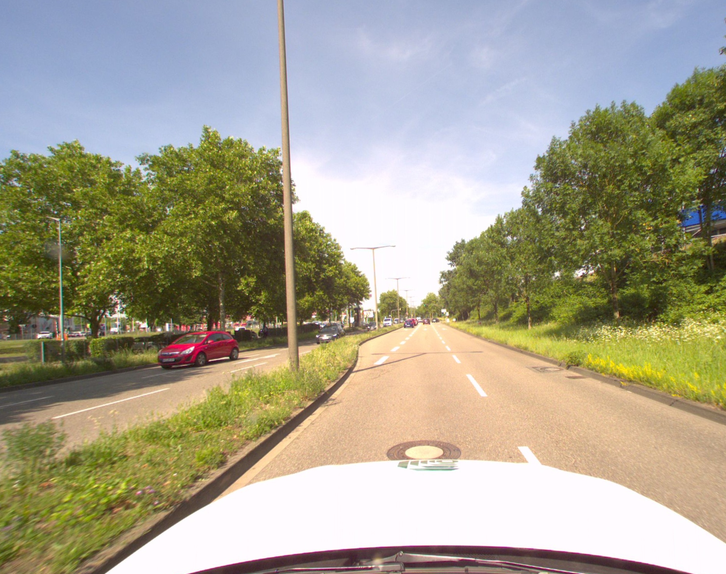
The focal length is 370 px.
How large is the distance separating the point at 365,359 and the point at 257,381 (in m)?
8.52

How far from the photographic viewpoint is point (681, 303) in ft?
54.2

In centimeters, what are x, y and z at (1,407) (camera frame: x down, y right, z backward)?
(276, -808, -977)

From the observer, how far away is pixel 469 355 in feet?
50.3

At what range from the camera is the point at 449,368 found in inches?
439

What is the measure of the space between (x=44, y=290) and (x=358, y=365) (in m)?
25.3

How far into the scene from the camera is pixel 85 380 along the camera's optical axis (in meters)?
14.9

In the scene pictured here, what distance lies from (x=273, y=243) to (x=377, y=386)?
2203 cm

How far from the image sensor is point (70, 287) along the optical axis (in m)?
30.3

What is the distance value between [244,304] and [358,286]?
19.0 m

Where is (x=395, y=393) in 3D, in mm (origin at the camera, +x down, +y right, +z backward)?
(2196, 709, -7659)

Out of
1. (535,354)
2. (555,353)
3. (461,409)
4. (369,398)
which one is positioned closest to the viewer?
(461,409)

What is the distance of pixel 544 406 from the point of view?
19.3 feet

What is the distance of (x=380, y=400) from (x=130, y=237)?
24.0m

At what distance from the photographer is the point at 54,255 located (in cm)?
3279

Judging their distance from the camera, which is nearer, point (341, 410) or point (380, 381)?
point (341, 410)

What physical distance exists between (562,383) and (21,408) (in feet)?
39.4

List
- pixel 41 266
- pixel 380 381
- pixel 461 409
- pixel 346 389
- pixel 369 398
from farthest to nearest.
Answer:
1. pixel 41 266
2. pixel 380 381
3. pixel 346 389
4. pixel 369 398
5. pixel 461 409

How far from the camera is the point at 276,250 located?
97.3 ft

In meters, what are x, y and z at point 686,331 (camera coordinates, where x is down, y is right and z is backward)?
(1.38, 10.45, -10.45)

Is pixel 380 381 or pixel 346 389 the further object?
pixel 380 381

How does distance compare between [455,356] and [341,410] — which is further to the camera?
[455,356]

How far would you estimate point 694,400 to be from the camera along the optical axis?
5.08 metres
